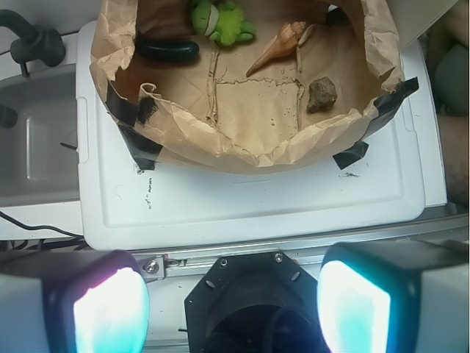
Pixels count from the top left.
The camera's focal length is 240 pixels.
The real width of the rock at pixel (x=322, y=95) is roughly 0.030 m.
